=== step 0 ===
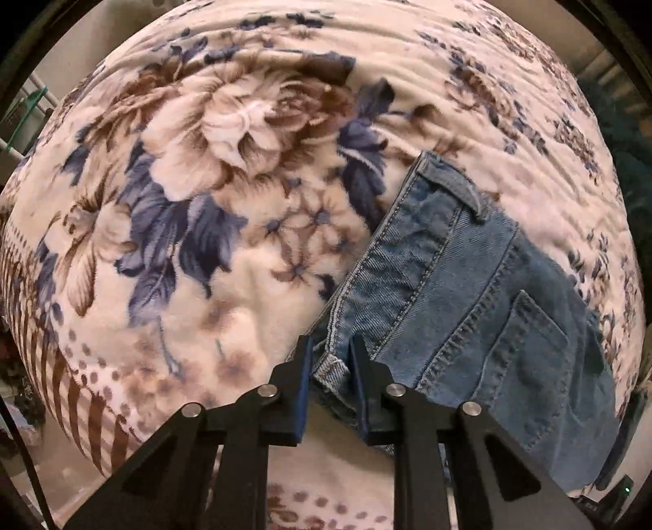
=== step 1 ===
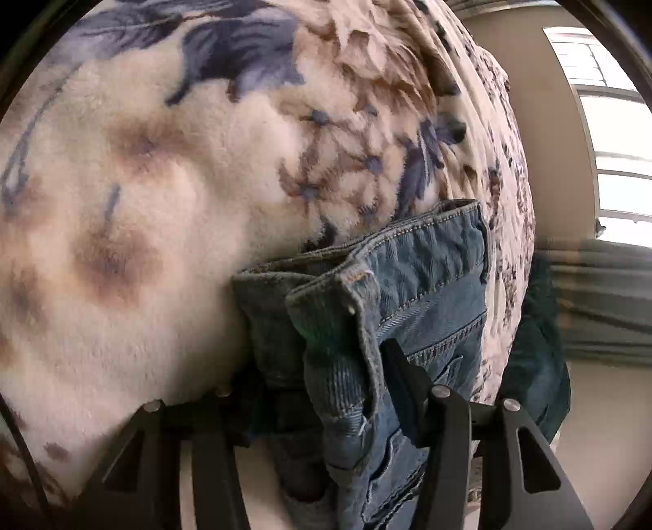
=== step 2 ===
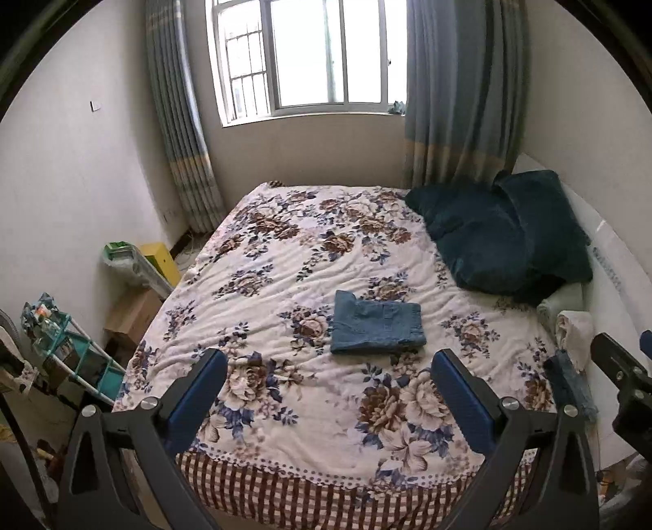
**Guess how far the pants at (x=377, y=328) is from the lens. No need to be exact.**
86 cm

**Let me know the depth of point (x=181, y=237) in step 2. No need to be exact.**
226 cm

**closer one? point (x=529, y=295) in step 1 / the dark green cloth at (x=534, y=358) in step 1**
the dark green cloth at (x=534, y=358) in step 1

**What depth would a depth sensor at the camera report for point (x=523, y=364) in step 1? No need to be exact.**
74 cm

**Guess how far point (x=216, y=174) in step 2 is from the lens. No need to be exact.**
205 cm

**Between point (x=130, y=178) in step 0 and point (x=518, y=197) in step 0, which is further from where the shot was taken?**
point (x=518, y=197) in step 0

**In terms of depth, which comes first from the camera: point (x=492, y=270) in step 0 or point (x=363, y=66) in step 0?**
point (x=492, y=270) in step 0

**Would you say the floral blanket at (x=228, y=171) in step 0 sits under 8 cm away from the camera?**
no

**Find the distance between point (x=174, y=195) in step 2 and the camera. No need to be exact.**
203 cm

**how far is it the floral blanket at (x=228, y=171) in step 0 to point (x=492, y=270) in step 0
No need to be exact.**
20 cm

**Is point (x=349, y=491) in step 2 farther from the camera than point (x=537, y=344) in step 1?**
no

